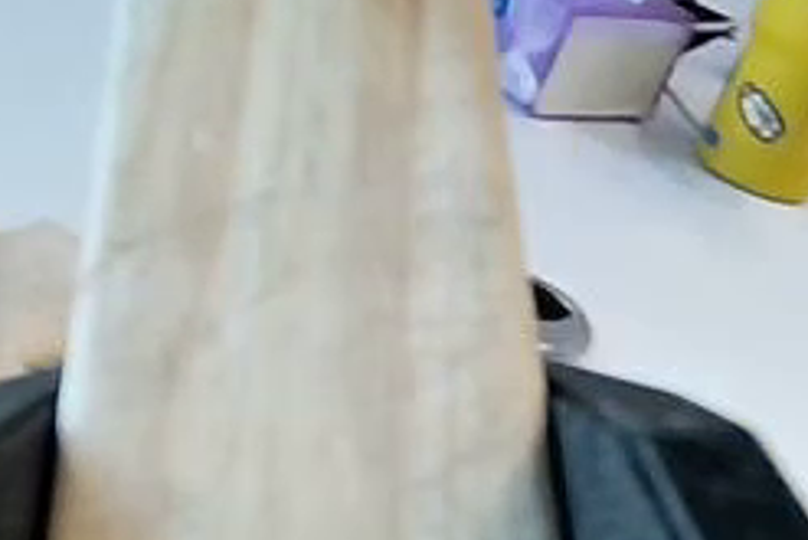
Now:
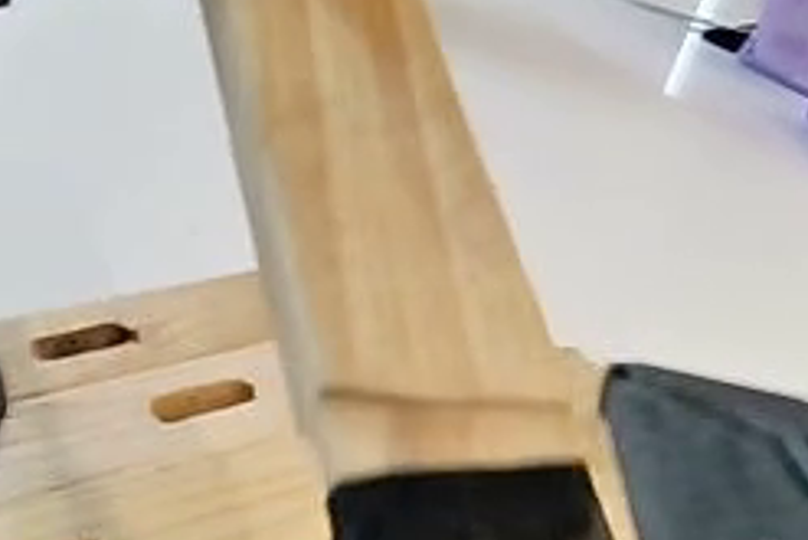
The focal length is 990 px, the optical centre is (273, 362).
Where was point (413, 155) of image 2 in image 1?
moved
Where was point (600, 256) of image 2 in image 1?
hidden
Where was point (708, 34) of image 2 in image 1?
out of view
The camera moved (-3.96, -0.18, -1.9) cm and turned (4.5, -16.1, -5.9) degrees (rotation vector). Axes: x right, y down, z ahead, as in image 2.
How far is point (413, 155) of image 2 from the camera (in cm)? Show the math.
In image 1: it moved, so can't triangulate
Depth by eye: about 16.6 cm
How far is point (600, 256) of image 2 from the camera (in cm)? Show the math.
In image 1: hidden, so can't triangulate
Depth by eye: about 42.9 cm
